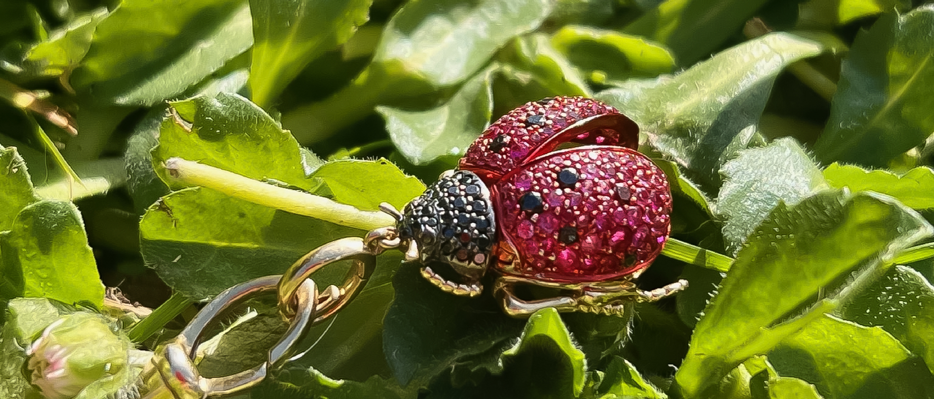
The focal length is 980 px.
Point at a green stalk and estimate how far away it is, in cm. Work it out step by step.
Location: (274, 195)
Opposite edges: (165, 165), (393, 223)
Size in the image = √((393 − 165)² + (223 − 165)²) = 235 px
Real size ≈ 1.8 cm
Depth = focal length × real size ÷ size in the image = 980 × 1.8 ÷ 235 = 7.5 cm
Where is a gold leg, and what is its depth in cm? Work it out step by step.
Location: (582, 296)
Opposite edges: (500, 298), (686, 287)
Size in the image = √((686 − 500)² + (298 − 287)²) = 186 px
Real size ≈ 1.4 cm
Depth = focal length × real size ÷ size in the image = 980 × 1.4 ÷ 186 = 7.4 cm
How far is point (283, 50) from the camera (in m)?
0.088
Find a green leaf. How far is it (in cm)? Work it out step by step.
Location: (709, 104)
Opposite edges: (649, 137), (813, 44)
Size in the image = √((813 − 649)² + (137 − 44)²) = 189 px
Real size ≈ 1.7 cm
Depth = focal length × real size ÷ size in the image = 980 × 1.7 ÷ 189 = 8.8 cm
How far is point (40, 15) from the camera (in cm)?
9.4
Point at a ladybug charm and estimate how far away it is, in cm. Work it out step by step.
Location: (546, 209)
Opposite edges: (398, 229), (670, 195)
Size in the image = √((670 − 398)² + (229 − 195)²) = 274 px
Real size ≈ 2.0 cm
Depth = focal length × real size ÷ size in the image = 980 × 2.0 ÷ 274 = 7.2 cm
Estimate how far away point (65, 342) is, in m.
0.067
